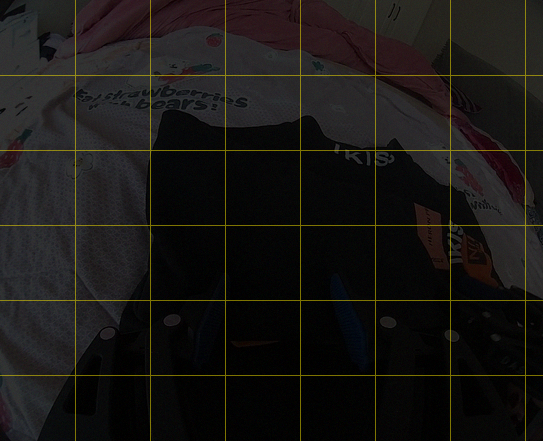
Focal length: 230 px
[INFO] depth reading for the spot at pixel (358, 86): 0.456 meters
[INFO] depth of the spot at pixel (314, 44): 0.672 meters
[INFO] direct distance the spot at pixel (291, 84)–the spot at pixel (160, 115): 0.224 meters
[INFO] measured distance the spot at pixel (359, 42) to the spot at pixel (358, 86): 0.491 meters
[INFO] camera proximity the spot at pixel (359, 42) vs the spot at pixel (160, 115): The spot at pixel (160, 115)
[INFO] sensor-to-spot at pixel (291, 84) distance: 0.330 meters
